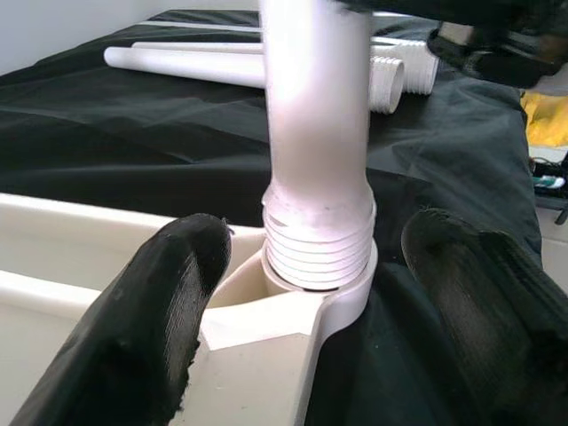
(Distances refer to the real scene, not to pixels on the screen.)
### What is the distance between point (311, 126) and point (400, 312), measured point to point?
about 11.3 centimetres

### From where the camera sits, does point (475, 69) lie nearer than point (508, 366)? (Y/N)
N

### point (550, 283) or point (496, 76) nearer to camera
point (550, 283)

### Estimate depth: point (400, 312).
about 18.0 centimetres

